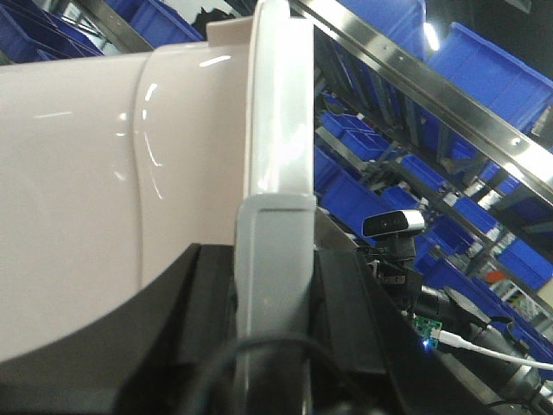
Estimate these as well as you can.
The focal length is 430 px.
(1) Point (x=155, y=176) is how far from the grey latch @ (x=274, y=241)?
Options: 24 cm | 15 cm | 9 cm
Solution: 9 cm
(2) At what distance from the camera does the grey latch @ (x=274, y=241) appear?
Options: 9 cm | 5 cm
Solution: 9 cm
(3) Range to point (x=155, y=176)?
Options: 9 cm | 17 cm
Solution: 17 cm
(4) How far does point (x=122, y=312) lie from the point of view of this shot?
Options: 2 cm | 4 cm | 8 cm | 1 cm
Solution: 8 cm
(5) From where the camera stands, is point (x=141, y=78) or point (x=470, y=313) closer?
Options: point (x=141, y=78) | point (x=470, y=313)
Solution: point (x=141, y=78)
(6) Has point (x=276, y=211) got more than 22 cm of space between it and the camera?
Options: Yes | No
Solution: No
